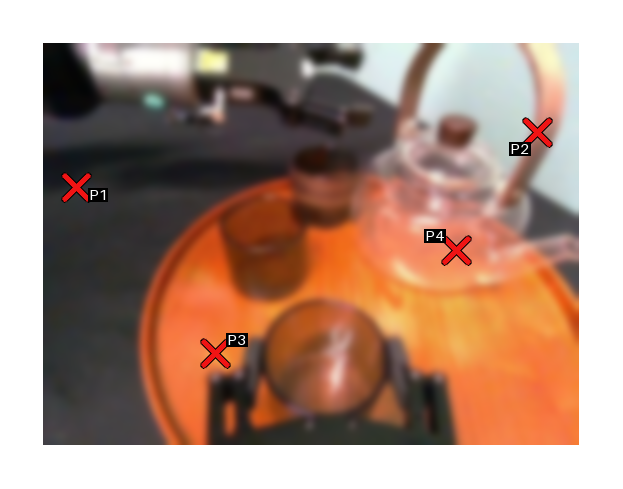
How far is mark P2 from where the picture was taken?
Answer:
18.8 centimeters.
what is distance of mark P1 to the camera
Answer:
Depth: 39.4 centimeters.
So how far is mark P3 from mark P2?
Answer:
Roughly 24.7 centimeters in a straight line.
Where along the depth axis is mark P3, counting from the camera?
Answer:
23.2 centimeters from the camera.
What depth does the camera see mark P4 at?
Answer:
I'd say 24.3 centimeters.
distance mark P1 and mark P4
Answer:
Just about 42.5 centimeters.
